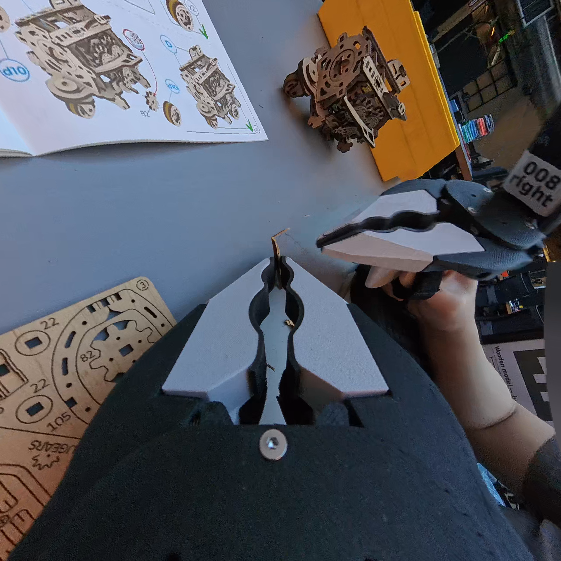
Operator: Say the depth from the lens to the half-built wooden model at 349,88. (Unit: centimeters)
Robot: Around 21.0 centimeters.
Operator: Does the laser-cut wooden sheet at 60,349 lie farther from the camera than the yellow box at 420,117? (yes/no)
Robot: No.
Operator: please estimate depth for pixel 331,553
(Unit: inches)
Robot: Around 1.5 inches.
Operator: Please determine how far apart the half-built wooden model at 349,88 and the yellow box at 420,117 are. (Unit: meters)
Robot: Around 0.186 meters.
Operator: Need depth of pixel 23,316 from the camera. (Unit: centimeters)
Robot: Around 7.8 centimeters.
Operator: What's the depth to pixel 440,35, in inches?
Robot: Around 187.3 inches.
